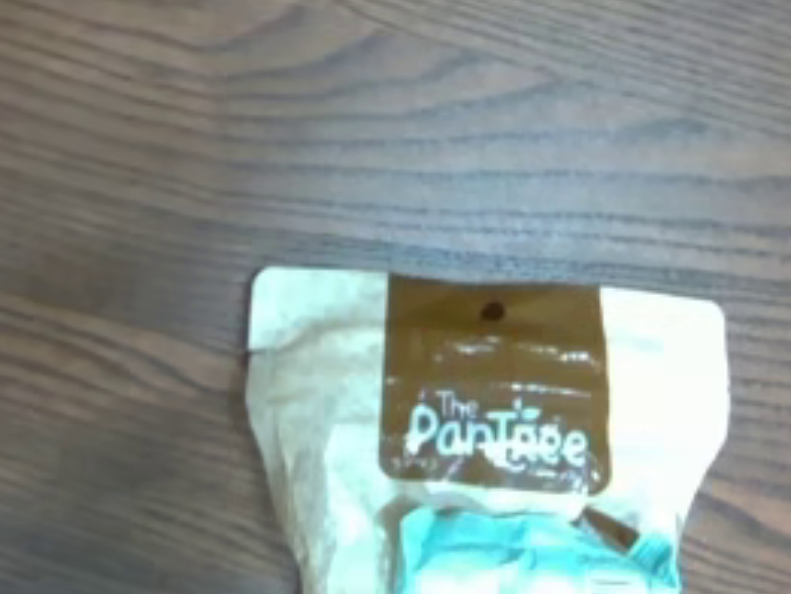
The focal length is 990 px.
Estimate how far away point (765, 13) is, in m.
0.35
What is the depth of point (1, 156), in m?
0.33
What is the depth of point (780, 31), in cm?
35.3
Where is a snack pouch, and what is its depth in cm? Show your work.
Location: (489, 419)
Opposite edges: (274, 502), (680, 521)
Apparent size = √((680 - 274)² + (521 - 502)²) = 406 px
Physical size ≈ 12.4 cm
Distance = focal length × physical size / apparent size = 990 × 12.4 / 406 = 30.2 cm
